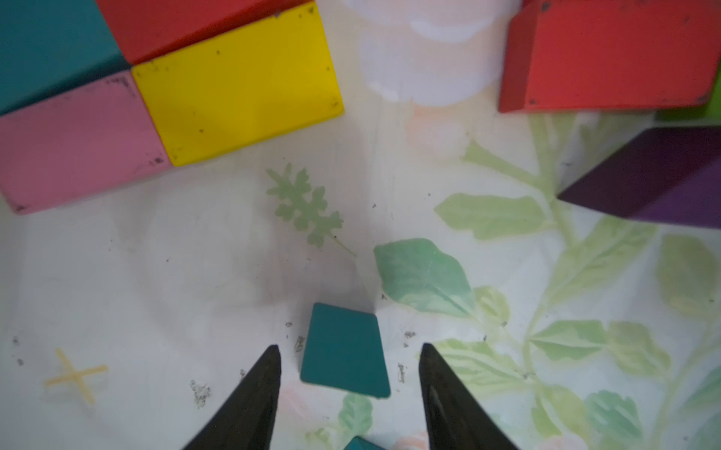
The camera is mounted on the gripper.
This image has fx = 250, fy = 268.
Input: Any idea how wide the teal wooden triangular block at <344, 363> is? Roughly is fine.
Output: 3 cm
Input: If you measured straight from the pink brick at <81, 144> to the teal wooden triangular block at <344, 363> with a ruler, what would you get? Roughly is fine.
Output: 11 cm
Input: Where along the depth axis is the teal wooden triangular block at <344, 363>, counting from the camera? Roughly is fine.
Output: 9 cm
